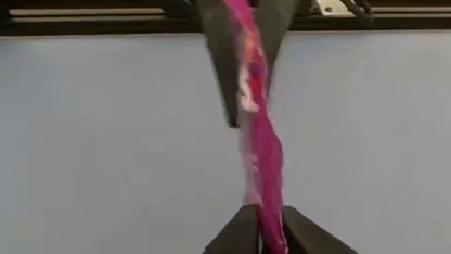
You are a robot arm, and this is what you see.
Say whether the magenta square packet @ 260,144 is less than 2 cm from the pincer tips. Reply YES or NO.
NO.
